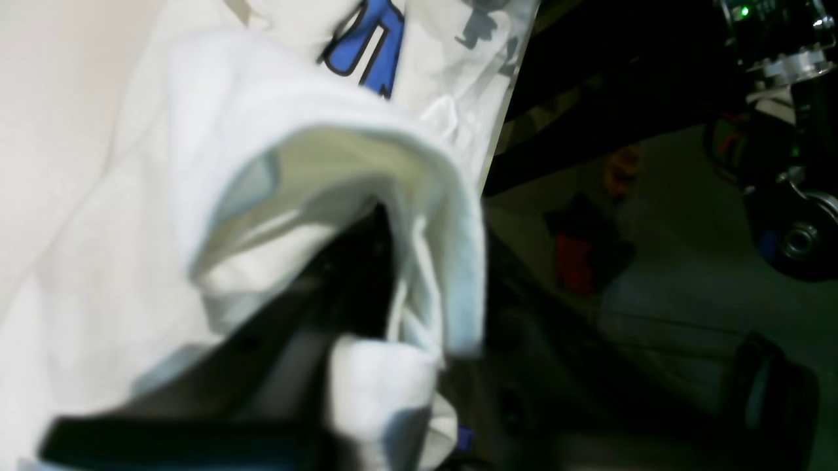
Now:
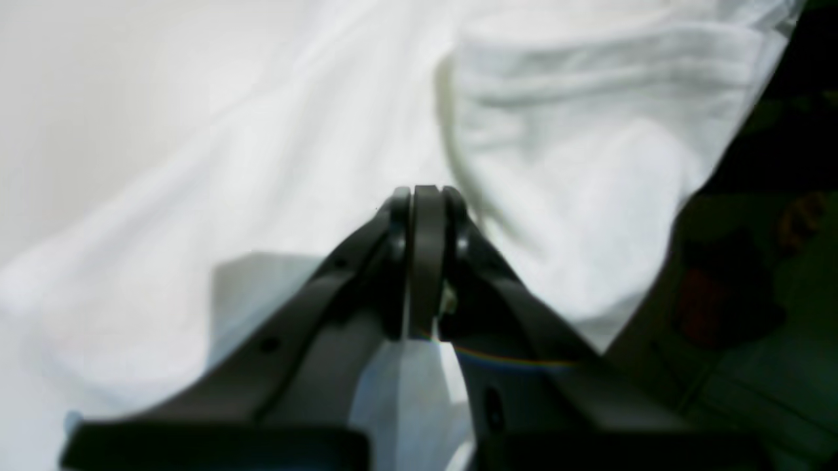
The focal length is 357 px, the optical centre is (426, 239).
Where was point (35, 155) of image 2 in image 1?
out of view
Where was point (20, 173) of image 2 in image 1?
out of view
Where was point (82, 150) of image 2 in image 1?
out of view
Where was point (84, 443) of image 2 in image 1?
on the gripper
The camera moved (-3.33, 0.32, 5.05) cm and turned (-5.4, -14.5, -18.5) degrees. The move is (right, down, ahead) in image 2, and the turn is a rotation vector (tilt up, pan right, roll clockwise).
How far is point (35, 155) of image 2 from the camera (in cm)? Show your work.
Match in image 1: out of view, so can't triangulate
Estimated depth ≈ 10.0 cm
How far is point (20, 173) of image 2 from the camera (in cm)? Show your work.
Match in image 1: out of view, so can't triangulate
Estimated depth ≈ 9.9 cm
